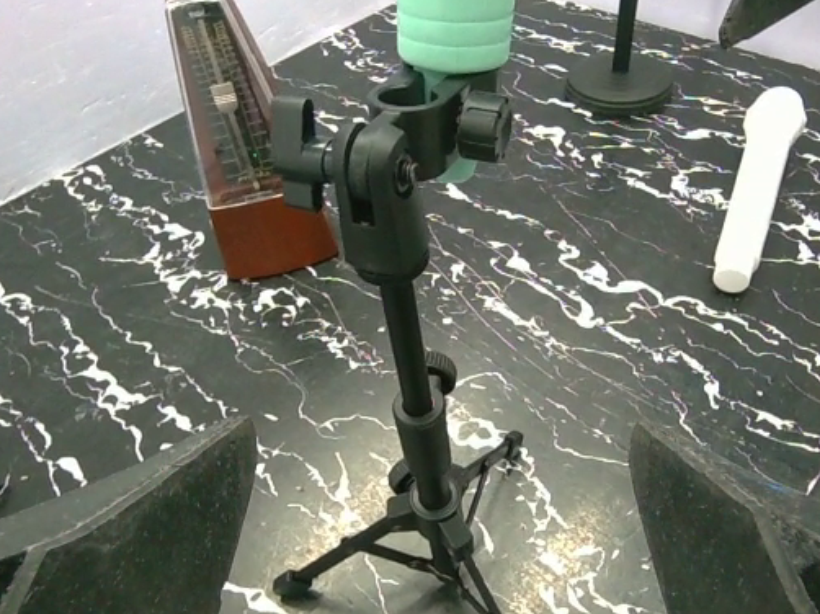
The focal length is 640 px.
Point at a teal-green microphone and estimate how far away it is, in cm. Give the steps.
Pixel: (456, 5)
Edge pixels: (397, 25), (512, 25)
Span in the image = 512 − 397 = 115 px
Real span ≈ 3.1 cm
Distance = focal length × real span / span in the image = 640 × 3.1 / 115 = 17.3 cm
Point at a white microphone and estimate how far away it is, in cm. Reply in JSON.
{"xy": [776, 120], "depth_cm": 54.0}
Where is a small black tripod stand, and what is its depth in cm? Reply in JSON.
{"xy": [376, 160], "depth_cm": 14.4}
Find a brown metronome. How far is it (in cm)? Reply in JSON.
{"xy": [263, 237], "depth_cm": 49.8}
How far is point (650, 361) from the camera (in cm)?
43.8
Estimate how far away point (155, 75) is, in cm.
67.3
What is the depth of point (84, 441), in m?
0.431
